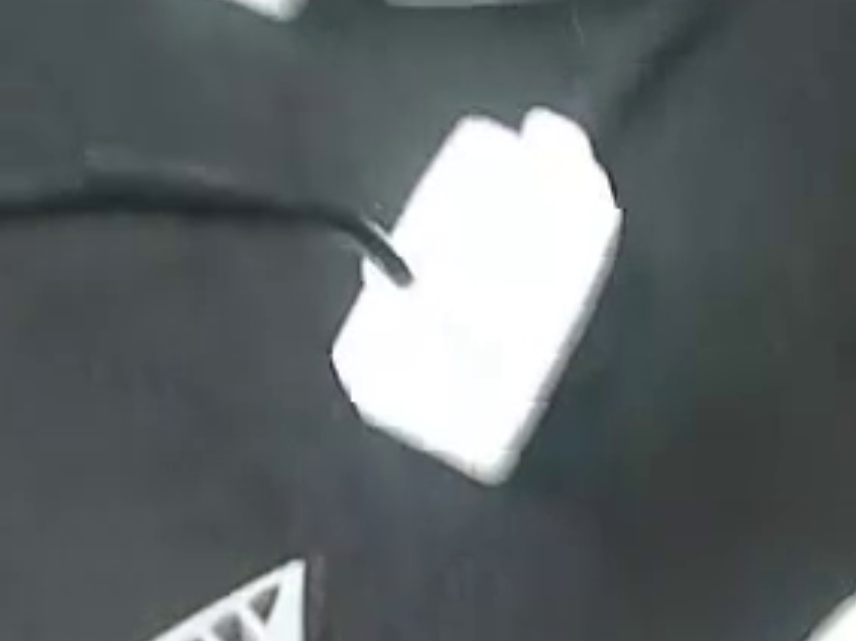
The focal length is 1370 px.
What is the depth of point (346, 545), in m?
0.23
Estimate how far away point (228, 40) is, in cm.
26.5
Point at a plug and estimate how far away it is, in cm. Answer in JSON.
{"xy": [446, 358], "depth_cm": 22.2}
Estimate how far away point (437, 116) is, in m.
0.26
